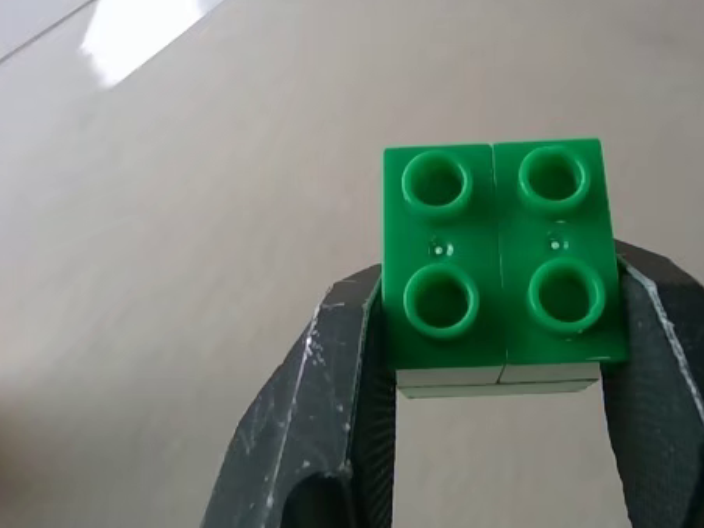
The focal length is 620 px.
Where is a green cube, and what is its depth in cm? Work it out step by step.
Pixel: (500, 264)
Endpoints: (496, 143), (508, 385)
Span in pixels = √((508 − 496)² + (385 − 143)²) = 242 px
True span ≈ 3.5 cm
Depth = focal length × true span ÷ span in pixels = 620 × 3.5 ÷ 242 = 9.0 cm
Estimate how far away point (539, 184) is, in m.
0.091
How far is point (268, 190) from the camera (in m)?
0.186
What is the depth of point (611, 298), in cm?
8.4
